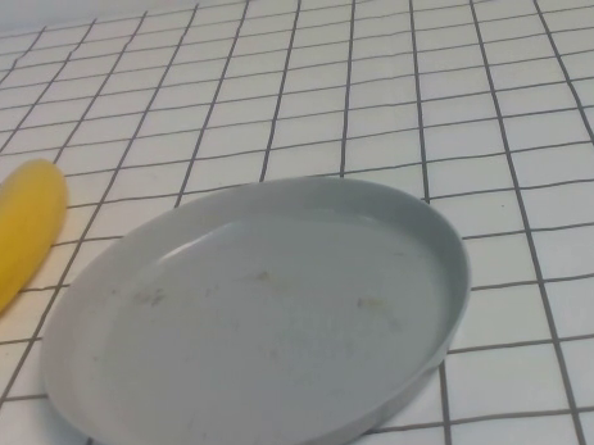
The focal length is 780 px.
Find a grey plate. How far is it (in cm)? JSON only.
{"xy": [252, 319], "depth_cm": 36.2}
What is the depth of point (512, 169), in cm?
43.0
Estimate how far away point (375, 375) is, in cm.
32.3
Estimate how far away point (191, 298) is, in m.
0.381
